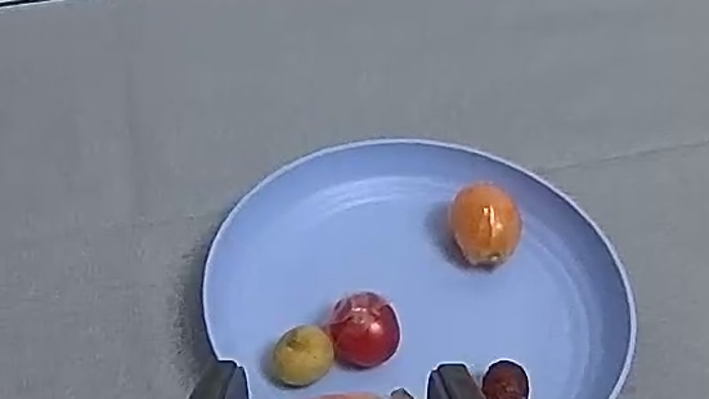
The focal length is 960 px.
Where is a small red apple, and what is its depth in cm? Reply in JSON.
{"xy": [367, 331], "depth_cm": 41.2}
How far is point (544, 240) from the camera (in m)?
0.472
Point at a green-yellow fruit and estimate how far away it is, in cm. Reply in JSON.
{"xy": [304, 355], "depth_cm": 40.7}
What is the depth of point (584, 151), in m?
0.535
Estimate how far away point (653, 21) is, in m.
0.630
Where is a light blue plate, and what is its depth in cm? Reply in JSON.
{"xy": [575, 310], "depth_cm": 44.4}
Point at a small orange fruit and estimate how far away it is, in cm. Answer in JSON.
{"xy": [485, 223], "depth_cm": 45.7}
